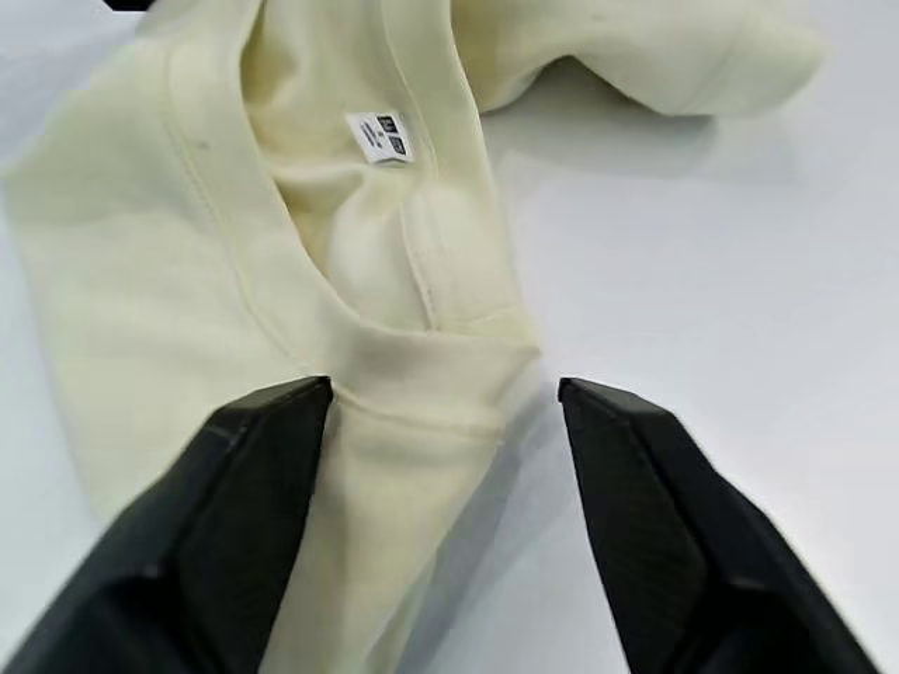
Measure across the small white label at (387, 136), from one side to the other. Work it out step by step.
True size ≈ 1.6 cm
Edge pixels: (355, 138), (407, 136)
Apparent size = √((407 - 355)² + (138 - 136)²) = 52 px
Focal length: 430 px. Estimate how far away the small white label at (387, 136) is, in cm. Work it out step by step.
Depth = focal length · true size / apparent size = 430 · 1.6 / 52 = 13.2 cm
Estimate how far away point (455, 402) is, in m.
0.094
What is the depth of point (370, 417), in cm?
9.5
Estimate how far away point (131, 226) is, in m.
0.129
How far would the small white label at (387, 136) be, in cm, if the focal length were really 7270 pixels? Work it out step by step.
Depth = focal length · true size / apparent size = 7270 · 1.6 / 52 = 223.7 cm
